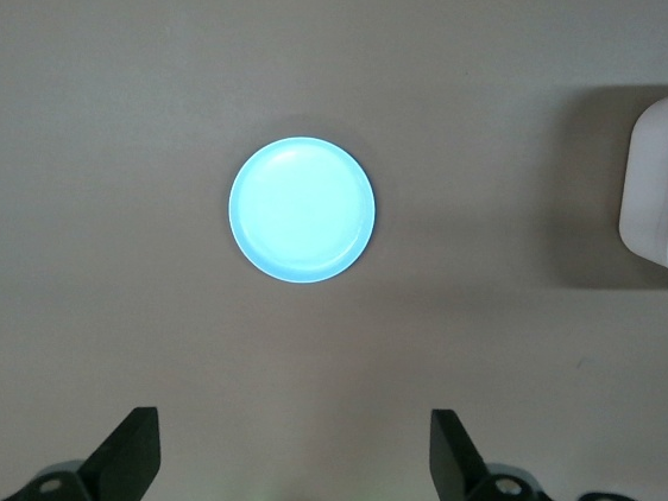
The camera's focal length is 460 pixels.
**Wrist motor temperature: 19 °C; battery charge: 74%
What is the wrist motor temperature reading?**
The wrist motor temperature is 19 °C.

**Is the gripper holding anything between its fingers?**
No, there is nothing between the gripper's fingers.

**How far away from the viewer does the surface at (178, 279) sit (mm)? No need to be exact. Number only.**
623

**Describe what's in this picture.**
A round, light blue object sits on a plain greyish surface, with a white rounded object partly in view at the right and two dark gripper fingers at the bottom.

**What is the distance between the camera and the blue plate at (302, 210) (mm)? No need to be exact. Number only.**
600

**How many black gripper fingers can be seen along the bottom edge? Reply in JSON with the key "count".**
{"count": 2}

